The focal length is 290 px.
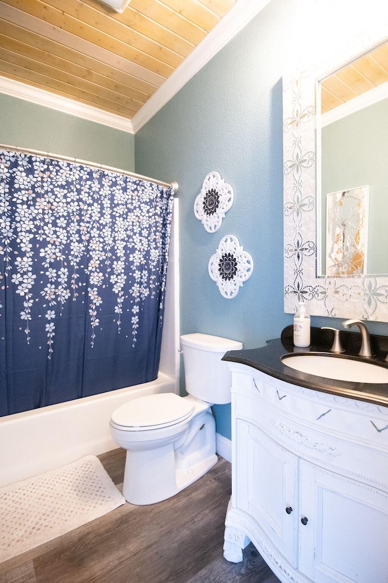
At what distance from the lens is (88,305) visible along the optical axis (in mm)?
1947

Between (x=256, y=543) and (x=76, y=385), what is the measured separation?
1383 millimetres

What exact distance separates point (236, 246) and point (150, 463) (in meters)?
1.24

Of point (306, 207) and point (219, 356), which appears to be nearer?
point (306, 207)

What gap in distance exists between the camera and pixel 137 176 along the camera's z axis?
2066 mm

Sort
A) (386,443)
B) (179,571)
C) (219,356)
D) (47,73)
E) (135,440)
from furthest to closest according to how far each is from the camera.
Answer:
(47,73) → (219,356) → (135,440) → (179,571) → (386,443)

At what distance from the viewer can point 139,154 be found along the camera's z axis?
2.75 m

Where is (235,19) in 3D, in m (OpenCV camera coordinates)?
(0.23, -1.51, 1.63)

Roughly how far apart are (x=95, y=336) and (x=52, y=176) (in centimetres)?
104

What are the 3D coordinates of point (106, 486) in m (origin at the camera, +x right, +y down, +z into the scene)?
(-0.48, 1.07, 1.62)

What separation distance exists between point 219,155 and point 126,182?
67 centimetres

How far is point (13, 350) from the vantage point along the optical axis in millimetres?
1741

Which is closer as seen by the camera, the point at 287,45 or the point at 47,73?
the point at 287,45

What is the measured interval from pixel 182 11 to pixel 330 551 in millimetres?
2445

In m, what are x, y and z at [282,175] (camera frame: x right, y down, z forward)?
(0.44, -0.57, 1.45)

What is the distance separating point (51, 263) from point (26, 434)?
1.02 meters

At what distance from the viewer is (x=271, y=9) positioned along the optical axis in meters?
1.48

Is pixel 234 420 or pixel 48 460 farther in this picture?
pixel 48 460

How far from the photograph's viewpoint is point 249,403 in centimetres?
111

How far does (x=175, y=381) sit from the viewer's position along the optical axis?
7.47ft

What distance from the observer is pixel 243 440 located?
1.14 m

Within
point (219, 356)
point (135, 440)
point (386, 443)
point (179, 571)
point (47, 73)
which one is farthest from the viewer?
point (47, 73)

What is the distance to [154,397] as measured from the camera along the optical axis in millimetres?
1726
